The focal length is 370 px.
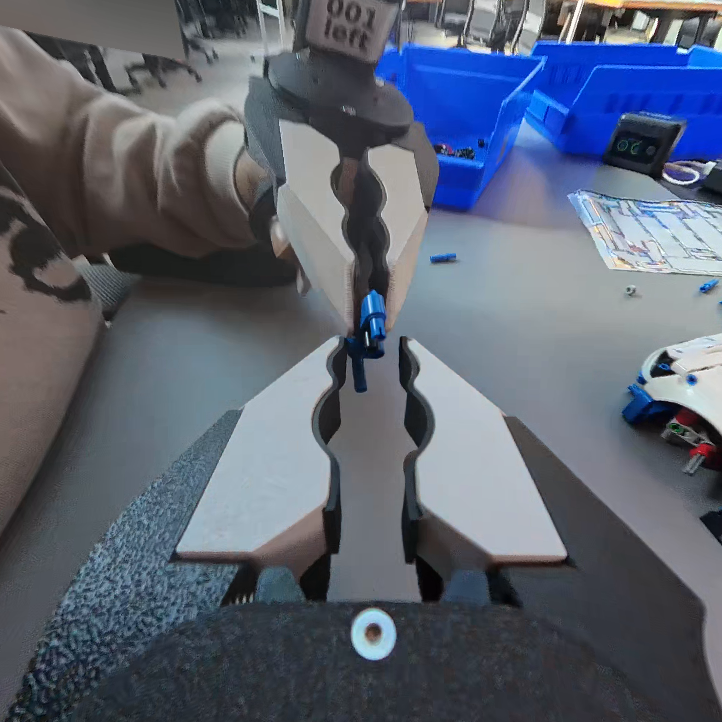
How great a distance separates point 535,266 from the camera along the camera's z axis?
0.337m

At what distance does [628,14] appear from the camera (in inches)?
103.70

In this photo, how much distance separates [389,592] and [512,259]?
0.300 metres

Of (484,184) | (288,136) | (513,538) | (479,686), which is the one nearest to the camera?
(479,686)

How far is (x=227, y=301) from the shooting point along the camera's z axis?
11.78 inches

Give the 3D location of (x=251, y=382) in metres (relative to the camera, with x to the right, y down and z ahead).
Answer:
(-0.069, 0.014, 0.240)

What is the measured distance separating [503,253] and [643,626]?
0.346m

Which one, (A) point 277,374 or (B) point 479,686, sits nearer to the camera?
(B) point 479,686

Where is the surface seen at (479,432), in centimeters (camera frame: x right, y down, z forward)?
(2.9, 1.7, 8.7)

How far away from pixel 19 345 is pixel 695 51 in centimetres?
98.5

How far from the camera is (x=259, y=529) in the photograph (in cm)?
6.6

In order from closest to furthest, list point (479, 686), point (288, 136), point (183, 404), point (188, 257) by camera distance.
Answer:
point (479, 686) < point (288, 136) < point (183, 404) < point (188, 257)

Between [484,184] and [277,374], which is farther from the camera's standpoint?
[484,184]

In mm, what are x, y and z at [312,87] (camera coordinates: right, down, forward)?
(-22, -126, 178)

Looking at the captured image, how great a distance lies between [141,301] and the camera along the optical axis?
301 mm

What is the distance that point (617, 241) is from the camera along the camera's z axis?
1.198 ft

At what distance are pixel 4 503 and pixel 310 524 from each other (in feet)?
0.625

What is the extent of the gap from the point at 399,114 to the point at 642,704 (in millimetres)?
223

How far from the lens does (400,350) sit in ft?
0.466

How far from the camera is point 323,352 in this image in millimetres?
121

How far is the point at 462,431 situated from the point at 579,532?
0.101 feet

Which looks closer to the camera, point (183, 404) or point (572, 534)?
point (572, 534)

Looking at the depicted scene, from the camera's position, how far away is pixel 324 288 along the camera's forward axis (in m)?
0.138
